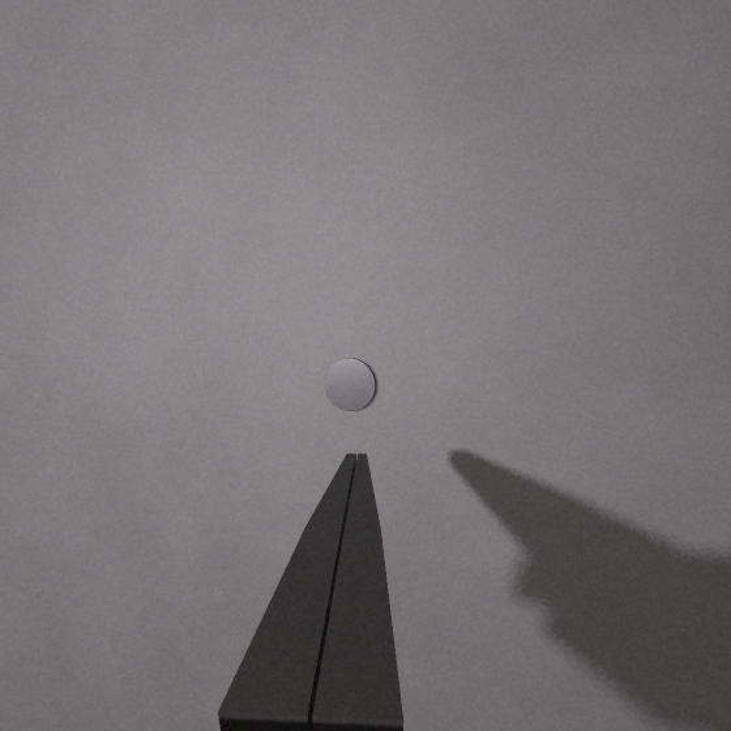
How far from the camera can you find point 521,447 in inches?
7.73

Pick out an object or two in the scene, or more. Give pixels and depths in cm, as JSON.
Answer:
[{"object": "coin", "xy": [350, 384], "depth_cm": 21.3}]

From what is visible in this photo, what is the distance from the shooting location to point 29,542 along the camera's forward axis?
0.936 feet

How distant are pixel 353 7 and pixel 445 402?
0.564 ft

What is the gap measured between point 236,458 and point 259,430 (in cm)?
2.0

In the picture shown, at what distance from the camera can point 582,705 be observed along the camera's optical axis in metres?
0.200

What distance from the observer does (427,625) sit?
0.217 meters

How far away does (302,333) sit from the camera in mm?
220

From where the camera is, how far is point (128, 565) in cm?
26.5

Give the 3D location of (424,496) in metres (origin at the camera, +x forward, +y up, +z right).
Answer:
(0.211, -0.059, 0.027)

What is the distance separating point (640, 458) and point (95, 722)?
0.340 metres

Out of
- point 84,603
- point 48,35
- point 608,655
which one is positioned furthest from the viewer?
point 84,603

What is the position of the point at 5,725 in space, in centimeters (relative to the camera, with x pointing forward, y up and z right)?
(30.9, -23.6, -23.6)

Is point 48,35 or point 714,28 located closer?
point 714,28

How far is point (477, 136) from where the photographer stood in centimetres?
18.9

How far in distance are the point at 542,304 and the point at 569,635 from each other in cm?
13.9

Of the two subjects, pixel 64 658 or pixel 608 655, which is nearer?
pixel 608 655

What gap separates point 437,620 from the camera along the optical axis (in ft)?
0.705
